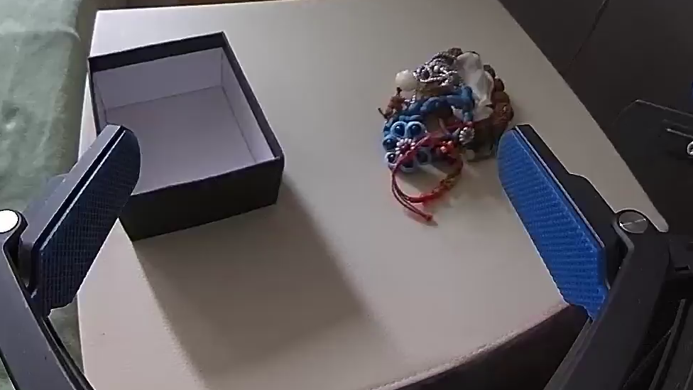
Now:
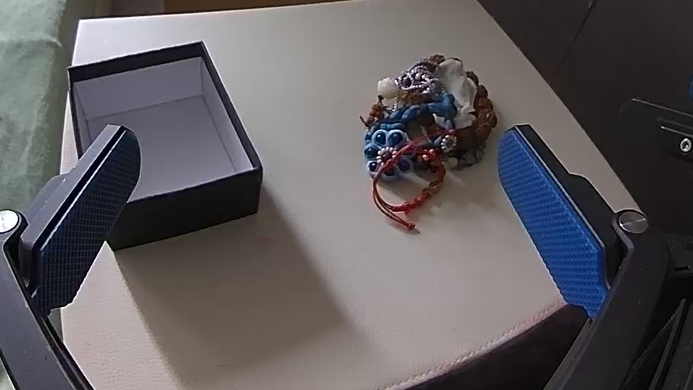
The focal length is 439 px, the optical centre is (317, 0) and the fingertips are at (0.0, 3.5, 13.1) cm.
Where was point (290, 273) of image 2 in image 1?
[308, 263]
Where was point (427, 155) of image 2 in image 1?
[444, 147]
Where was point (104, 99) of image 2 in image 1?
[123, 89]
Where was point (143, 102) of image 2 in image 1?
[162, 93]
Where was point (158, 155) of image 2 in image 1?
[177, 146]
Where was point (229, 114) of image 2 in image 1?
[250, 104]
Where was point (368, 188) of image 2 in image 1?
[387, 179]
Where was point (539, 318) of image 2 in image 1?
[545, 316]
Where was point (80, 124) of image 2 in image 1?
[99, 114]
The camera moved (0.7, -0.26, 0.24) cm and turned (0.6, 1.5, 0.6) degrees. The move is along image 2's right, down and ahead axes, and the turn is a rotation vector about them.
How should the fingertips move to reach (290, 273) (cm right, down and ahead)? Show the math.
Match in image 1: (308, 263)
Lens distortion: too large to triangulate
Estimated depth ≈ 23.1 cm
Right of the camera ≈ -1.7 cm
Down from the camera ≈ 16.8 cm
Offset = (right, down, depth) − fingertips = (-1.7, 16.8, 23.1) − (0.0, 3.5, 13.1) = (-1.7, 13.3, 10.0) cm
Between the fingers? no
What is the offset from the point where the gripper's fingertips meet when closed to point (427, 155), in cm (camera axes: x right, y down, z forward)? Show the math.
Match in image 1: (444, 147)
Lens distortion: small
Without the rotation = (444, 147) rotated by (-0.6, -1.5, -0.6) degrees = (434, 150)
Parallax in x = 434 − 427 = 7 px, too small to triangulate
Estimated depth ≈ 30.2 cm
Right of the camera ≈ 8.1 cm
Down from the camera ≈ 11.5 cm
Offset = (right, down, depth) − fingertips = (8.1, 11.5, 30.2) − (0.0, 3.5, 13.1) = (8.1, 8.0, 17.1) cm
Between the fingers? no
